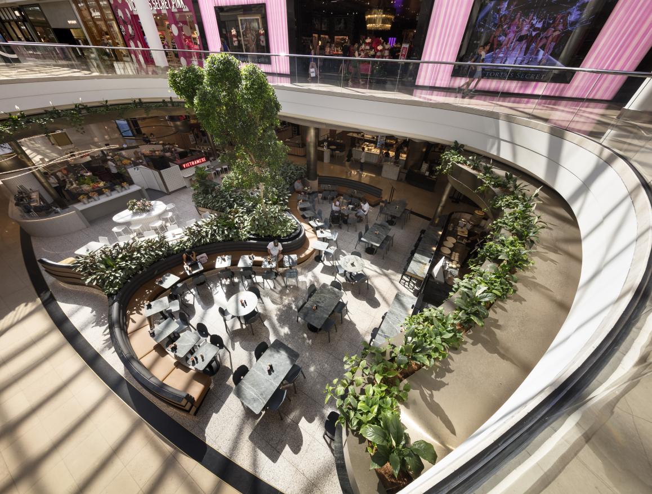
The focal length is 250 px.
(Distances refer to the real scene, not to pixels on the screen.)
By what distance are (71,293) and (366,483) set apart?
34.3 feet

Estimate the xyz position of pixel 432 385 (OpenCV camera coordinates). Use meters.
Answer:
(1.51, 1.97, 3.50)

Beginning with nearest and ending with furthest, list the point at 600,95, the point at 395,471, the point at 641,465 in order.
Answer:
the point at 641,465, the point at 395,471, the point at 600,95

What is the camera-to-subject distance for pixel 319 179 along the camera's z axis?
15156mm

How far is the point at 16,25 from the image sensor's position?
22094mm

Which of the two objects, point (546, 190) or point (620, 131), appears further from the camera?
point (546, 190)

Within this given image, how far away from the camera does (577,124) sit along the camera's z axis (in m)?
5.59

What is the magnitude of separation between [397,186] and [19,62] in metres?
18.3

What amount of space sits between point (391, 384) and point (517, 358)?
1902 mm

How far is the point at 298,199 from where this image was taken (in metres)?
13.2

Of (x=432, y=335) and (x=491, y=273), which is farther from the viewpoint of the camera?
(x=491, y=273)

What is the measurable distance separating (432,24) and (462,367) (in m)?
12.7

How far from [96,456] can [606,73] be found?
13397 mm

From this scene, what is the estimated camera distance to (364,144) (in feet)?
56.4

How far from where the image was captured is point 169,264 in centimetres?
855

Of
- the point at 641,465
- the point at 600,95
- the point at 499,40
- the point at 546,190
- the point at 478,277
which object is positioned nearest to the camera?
the point at 641,465

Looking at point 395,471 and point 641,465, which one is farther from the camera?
point 395,471

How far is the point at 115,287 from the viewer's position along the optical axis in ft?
24.2

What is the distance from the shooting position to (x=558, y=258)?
5.07 m

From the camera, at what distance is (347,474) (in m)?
3.45

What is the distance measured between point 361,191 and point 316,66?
22.1 ft

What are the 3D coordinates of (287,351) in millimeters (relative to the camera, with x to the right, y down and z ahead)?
(-950, 2587, 6062)

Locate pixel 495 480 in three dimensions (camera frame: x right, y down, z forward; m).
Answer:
(0.87, 1.19, 1.26)
